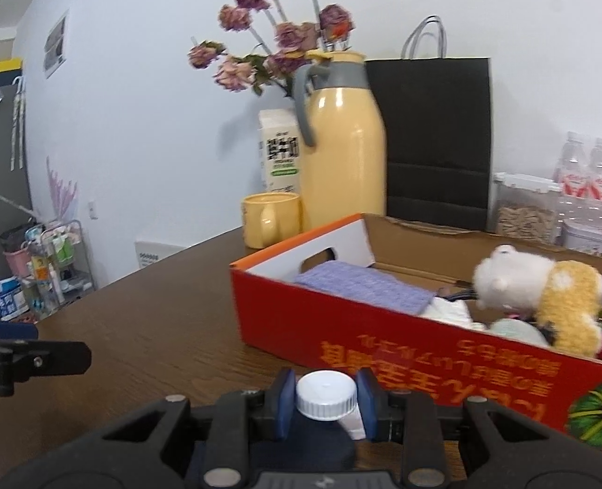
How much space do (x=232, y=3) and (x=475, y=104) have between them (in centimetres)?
73.5

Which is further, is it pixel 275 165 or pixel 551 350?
pixel 275 165

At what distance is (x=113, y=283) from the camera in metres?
0.462

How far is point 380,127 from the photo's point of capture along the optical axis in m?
0.522

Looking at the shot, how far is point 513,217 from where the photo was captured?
1.633 ft

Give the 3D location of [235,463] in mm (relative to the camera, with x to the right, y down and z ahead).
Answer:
(-14, 42, 57)

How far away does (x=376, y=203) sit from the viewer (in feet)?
1.782

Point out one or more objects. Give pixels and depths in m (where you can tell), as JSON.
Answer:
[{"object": "red box", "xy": [442, 349], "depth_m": 0.179}, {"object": "white cap", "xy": [327, 394], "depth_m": 0.124}, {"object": "dark bottle", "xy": [321, 438]}, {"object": "desk", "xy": [148, 321], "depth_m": 0.348}]

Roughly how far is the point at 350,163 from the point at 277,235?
0.154 m

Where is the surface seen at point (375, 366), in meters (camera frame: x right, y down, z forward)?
(0.049, 0.079, 0.213)

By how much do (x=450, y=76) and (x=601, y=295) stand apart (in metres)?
0.453

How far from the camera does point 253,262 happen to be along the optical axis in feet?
0.959

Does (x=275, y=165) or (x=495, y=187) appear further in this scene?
(x=275, y=165)

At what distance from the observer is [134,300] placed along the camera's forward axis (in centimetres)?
40.5

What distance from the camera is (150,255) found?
4.225 ft

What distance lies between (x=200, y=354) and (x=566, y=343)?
0.973 ft

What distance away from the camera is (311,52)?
0.470m

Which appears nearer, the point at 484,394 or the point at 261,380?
the point at 484,394
